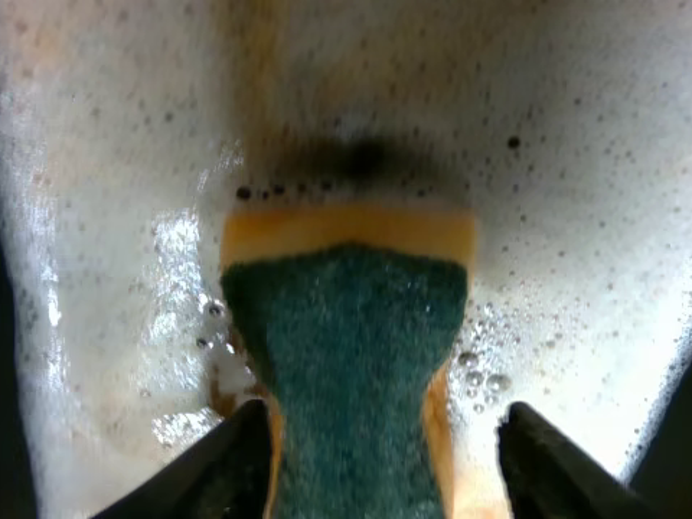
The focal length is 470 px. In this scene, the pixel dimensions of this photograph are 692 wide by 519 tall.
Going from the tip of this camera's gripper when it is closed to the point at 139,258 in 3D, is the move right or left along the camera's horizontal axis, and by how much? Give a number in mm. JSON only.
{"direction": "left", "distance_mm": 57}

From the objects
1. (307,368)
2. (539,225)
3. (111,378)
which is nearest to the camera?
(307,368)

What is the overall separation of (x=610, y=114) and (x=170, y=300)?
0.11 metres

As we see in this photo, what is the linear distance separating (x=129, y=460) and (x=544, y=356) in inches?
4.94

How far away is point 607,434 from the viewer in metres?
0.14

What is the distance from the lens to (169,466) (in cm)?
6.8

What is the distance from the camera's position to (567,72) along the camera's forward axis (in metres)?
0.10

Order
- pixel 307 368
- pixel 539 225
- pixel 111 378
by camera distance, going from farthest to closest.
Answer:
pixel 111 378
pixel 539 225
pixel 307 368

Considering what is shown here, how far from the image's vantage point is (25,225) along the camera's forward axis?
11.5 centimetres

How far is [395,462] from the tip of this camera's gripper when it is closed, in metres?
0.008

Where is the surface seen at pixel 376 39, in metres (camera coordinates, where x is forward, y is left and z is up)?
(0.095, -0.006, 0.045)

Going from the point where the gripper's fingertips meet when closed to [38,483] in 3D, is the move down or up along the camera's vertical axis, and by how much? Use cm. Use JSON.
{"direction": "down", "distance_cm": 3.2}

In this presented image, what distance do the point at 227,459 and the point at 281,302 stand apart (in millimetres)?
29

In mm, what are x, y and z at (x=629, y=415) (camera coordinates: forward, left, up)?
(132, -85, -47)

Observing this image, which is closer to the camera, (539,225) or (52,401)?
(539,225)

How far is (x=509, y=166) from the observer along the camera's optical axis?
4.14 inches

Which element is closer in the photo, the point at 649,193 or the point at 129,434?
the point at 649,193

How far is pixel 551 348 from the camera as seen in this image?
0.12m

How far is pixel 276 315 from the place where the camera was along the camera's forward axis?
9.0cm

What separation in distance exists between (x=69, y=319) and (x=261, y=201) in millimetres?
61

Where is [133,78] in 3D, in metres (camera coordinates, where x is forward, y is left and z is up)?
(0.101, 0.044, 0.038)

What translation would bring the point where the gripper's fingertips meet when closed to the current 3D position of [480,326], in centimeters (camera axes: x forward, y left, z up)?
(2.8, -2.9, 1.6)

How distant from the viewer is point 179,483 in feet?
0.21

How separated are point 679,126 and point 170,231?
0.12m

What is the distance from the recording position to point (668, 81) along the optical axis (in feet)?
0.31

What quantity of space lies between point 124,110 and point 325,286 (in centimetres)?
5.9
